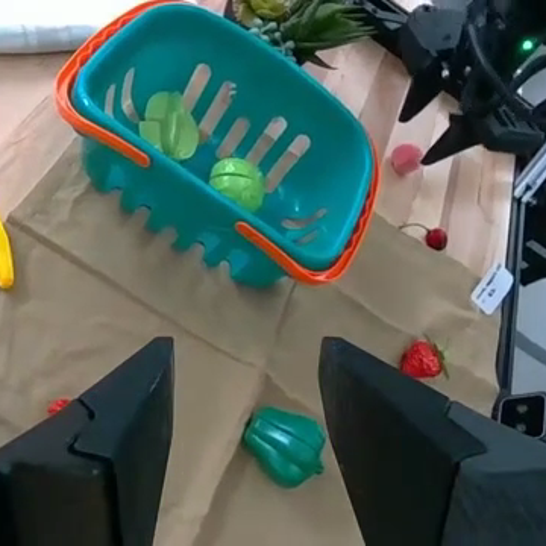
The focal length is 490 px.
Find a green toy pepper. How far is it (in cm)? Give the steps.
Location: (284, 439)
Opposite edges: (256, 412), (317, 473)
Size in the image = sqrt((317 - 256)^2 + (473 - 412)^2) = 86 px
Physical size: about 5.7 cm
Depth = focal length * physical size / size in the image = 490 * 5.7 / 86 = 32.5 cm
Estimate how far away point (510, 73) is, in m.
0.41
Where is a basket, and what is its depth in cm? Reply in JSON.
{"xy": [273, 122], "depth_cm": 43.5}
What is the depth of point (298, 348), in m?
0.40
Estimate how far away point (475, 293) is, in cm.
50.9
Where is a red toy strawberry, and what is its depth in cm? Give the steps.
Location: (422, 361)
Opposite edges: (401, 359), (443, 359)
Size in the image = 443 - 401 = 42 px
Physical size: about 3.7 cm
Depth = focal length * physical size / size in the image = 490 * 3.7 / 42 = 43.2 cm
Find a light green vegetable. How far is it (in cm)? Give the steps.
Location: (169, 126)
Opposite edges: (145, 105), (198, 141)
Size in the image = sqrt((198 - 145)^2 + (141 - 105)^2) = 64 px
Physical size: about 5.2 cm
Depth = focal length * physical size / size in the image = 490 * 5.2 / 64 = 39.8 cm
